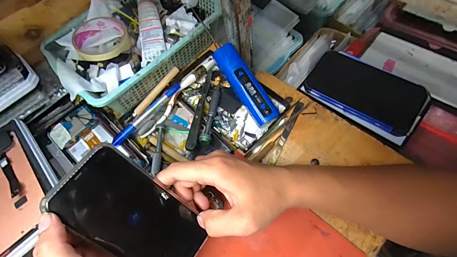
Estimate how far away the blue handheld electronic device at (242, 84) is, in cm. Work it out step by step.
Edge pixels: (219, 47), (270, 121)
True size across the line of sight ≈ 13.1 cm
Apparent size = sqrt((270 - 219)^2 + (121 - 47)^2) = 90 px
Focal length ≈ 250 px
Depth = focal length * true size / apparent size = 250 * 13.1 / 90 = 36.4 cm
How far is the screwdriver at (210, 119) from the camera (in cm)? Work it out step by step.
Edge pixels: (220, 87), (202, 145)
True size across the line of sight ≈ 9.3 cm
Apparent size = sqrt((220 - 202)^2 + (145 - 87)^2) = 61 px
Depth = focal length * true size / apparent size = 250 * 9.3 / 61 = 38.1 cm
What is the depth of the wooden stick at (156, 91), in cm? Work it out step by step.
Edge pixels: (177, 68), (133, 116)
True size across the line of sight ≈ 11.0 cm
Apparent size = sqrt((177 - 133)^2 + (116 - 68)^2) = 65 px
Depth = focal length * true size / apparent size = 250 * 11.0 / 65 = 42.3 cm
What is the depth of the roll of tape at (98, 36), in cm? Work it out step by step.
Edge pixels: (71, 39), (131, 39)
True size across the line of sight ≈ 9.9 cm
Apparent size = 131 - 71 = 60 px
Depth = focal length * true size / apparent size = 250 * 9.9 / 60 = 41.2 cm
